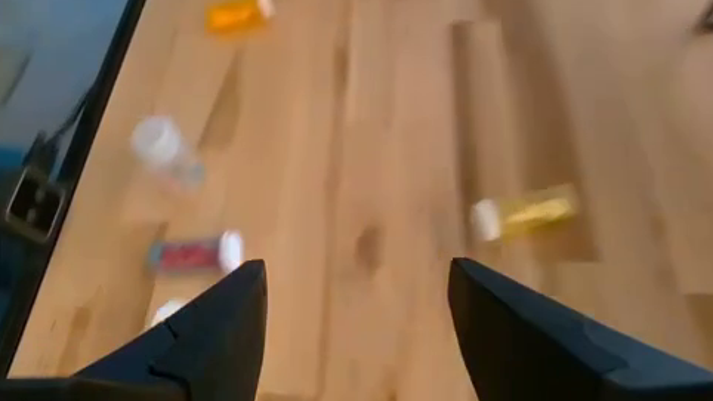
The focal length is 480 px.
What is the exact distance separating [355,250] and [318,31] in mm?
224

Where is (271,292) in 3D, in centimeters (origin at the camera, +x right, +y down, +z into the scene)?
(-5.9, 6.3, 32.9)

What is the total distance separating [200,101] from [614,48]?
35.2 centimetres

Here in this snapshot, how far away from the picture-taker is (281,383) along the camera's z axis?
0.30m

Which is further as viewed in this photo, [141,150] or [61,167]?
[61,167]

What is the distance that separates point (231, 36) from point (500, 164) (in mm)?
280

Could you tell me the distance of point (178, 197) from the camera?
0.37 meters

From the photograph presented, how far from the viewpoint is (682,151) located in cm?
35.3

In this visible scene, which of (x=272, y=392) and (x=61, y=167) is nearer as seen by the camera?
(x=272, y=392)

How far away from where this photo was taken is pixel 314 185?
1.202 ft

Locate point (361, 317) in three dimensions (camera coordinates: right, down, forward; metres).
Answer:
(0.003, 0.076, 0.315)

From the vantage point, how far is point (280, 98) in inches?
16.20

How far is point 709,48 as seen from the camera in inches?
15.55

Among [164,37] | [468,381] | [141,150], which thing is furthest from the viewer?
[164,37]

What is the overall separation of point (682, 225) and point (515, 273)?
0.11 m

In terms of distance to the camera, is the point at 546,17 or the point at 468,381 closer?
the point at 468,381

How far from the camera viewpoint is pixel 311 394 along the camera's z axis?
29.5 centimetres

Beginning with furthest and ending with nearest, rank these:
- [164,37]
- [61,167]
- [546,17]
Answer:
[164,37]
[546,17]
[61,167]

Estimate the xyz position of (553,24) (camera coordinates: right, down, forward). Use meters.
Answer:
(0.169, -0.152, 0.423)

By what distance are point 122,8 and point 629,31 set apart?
48.8cm

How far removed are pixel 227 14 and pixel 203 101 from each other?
99mm

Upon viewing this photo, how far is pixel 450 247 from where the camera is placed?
333 mm

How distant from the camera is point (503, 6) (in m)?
0.44
